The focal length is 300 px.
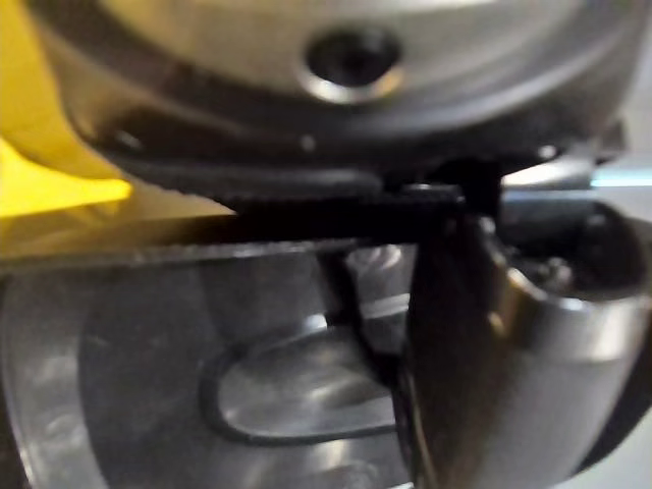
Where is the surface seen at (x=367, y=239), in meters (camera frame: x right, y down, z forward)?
(0.006, -0.005, 0.067)

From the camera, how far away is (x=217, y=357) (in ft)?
0.426

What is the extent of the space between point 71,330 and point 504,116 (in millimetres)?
144

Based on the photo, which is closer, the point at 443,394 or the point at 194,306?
the point at 443,394

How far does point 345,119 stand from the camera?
0.045 m

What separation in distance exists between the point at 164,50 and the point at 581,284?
6.2cm

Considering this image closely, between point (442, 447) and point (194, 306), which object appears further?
point (194, 306)

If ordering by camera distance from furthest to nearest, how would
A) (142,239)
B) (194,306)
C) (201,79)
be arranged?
(194,306) > (142,239) > (201,79)

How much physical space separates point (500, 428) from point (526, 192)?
33mm

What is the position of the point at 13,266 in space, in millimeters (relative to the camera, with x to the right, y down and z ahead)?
(-67, 1, 62)

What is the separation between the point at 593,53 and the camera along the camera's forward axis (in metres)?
0.064

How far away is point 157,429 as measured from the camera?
12.2 centimetres

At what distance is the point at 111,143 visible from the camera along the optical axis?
48 millimetres

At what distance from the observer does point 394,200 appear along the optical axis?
0.066m

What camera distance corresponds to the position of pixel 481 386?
0.141 feet

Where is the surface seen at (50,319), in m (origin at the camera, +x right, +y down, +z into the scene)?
(-0.099, 0.020, 0.104)

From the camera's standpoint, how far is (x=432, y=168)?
0.052m

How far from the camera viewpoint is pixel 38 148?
10.7 cm

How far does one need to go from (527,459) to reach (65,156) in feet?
0.519

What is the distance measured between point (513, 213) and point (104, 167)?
0.136 metres

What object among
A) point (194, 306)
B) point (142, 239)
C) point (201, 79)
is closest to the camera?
point (201, 79)

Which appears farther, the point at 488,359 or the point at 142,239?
the point at 142,239

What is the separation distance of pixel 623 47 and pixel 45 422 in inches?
8.49
